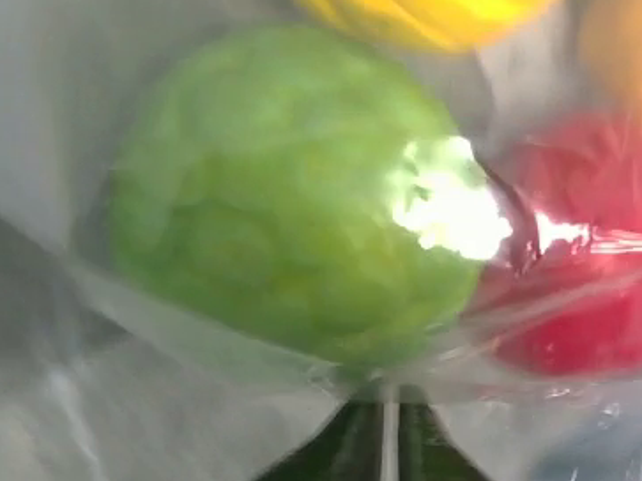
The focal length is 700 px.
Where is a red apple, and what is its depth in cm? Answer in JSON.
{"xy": [600, 280], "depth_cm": 17.4}
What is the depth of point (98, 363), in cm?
16.8
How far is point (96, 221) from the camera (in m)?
0.15
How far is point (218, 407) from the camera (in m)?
0.19
